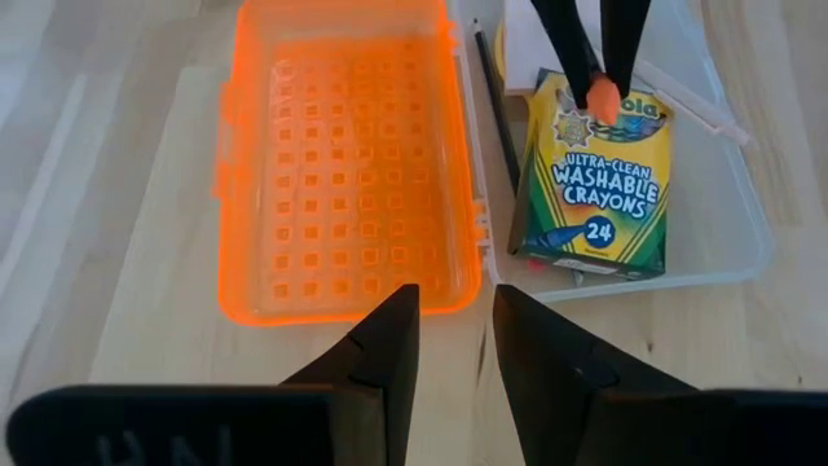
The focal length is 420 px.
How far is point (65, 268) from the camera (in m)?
0.283
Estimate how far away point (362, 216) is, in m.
0.259
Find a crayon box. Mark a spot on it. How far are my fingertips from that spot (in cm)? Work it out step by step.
Where the fingertips would meet: at (456, 311), depth ≈ 11.0 cm
Crayon box: at (598, 175), depth ≈ 21.3 cm
Forward = object depth − fingertip depth = 21.3 − 11.0 = 10.3 cm
Right of the fingertips ≈ 8.2 cm
Down from the fingertips ≈ -5.1 cm
Straight-line distance = √(forward² + right² + down²) = √(10.3² + 8.2² + (-5.1)²) = 14.1 cm
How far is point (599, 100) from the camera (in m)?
0.154
